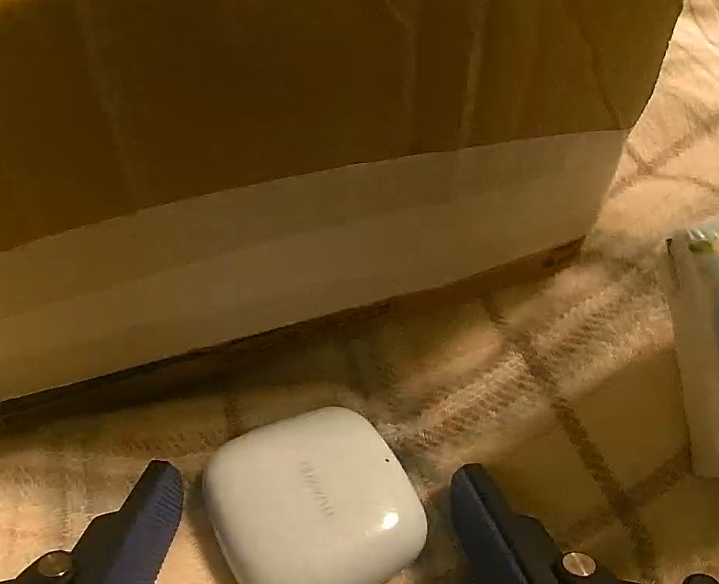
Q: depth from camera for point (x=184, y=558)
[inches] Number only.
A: 3.5
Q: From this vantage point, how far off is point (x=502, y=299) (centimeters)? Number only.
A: 14.0
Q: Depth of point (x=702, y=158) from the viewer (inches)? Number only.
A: 5.7
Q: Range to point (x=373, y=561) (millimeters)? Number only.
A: 91
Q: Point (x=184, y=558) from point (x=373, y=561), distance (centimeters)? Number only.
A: 4.3
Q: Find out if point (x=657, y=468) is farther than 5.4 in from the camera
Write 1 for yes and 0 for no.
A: 0
